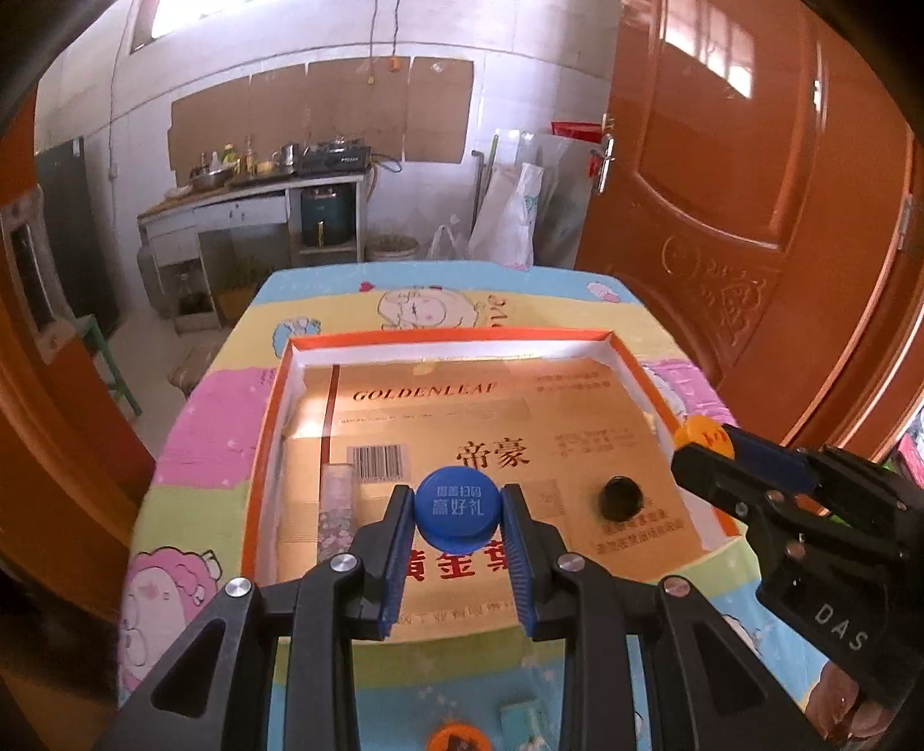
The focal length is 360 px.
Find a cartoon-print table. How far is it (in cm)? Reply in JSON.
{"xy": [191, 421], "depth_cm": 23.1}
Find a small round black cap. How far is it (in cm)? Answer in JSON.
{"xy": [621, 496], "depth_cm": 21.2}
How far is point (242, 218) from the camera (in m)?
1.216
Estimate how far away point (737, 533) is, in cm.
16.9
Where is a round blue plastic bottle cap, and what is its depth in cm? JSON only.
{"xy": [457, 509], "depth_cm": 10.9}
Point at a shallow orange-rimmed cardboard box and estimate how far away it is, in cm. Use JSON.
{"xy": [451, 338], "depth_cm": 29.7}
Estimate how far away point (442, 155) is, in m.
1.603
